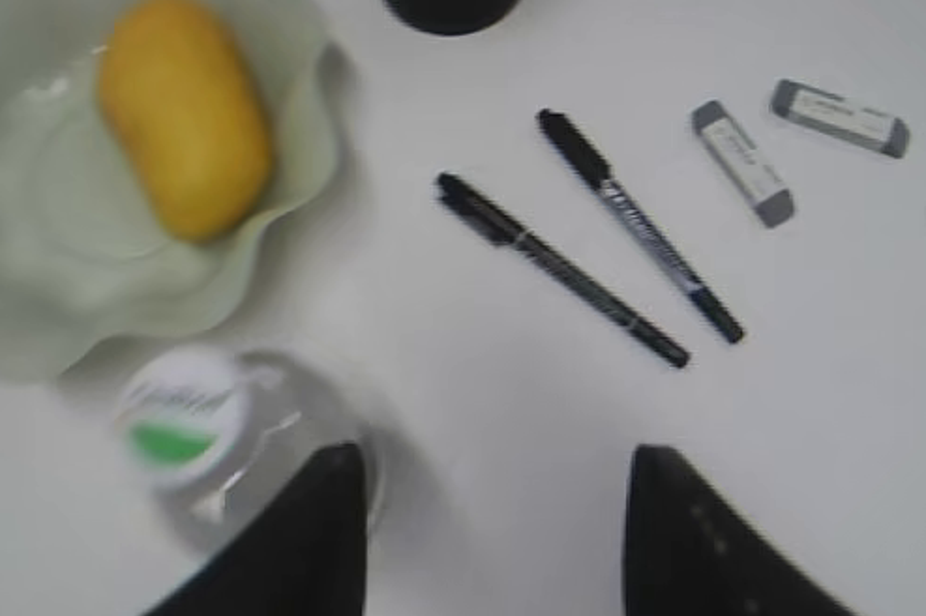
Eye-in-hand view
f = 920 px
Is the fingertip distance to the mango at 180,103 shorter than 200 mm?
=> no
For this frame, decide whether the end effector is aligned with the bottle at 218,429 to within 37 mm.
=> no
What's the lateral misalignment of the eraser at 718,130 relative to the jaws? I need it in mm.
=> 107 mm right
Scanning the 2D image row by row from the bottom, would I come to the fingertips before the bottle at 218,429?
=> yes
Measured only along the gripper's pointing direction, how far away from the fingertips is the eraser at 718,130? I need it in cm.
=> 31.9 cm
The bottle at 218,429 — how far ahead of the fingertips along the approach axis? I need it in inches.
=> 3.5 in
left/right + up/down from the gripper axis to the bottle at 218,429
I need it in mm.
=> 63 mm left / 38 mm down
